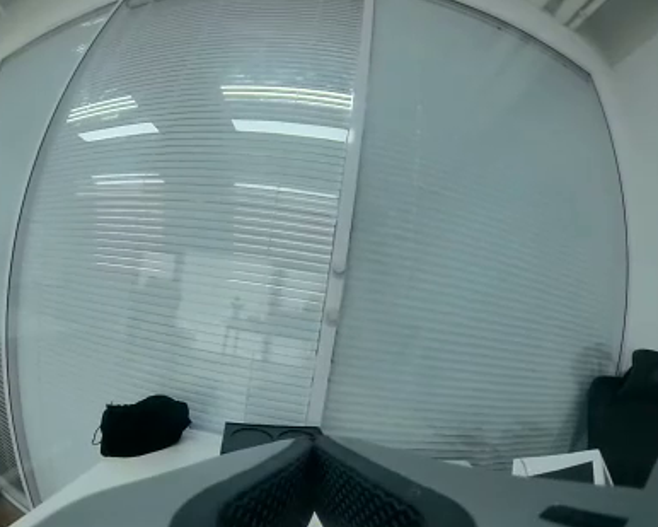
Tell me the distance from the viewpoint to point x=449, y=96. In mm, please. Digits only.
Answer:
708
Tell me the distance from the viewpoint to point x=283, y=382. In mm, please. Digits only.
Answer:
522
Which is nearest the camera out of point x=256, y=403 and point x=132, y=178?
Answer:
point x=256, y=403
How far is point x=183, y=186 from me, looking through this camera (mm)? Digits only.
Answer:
590
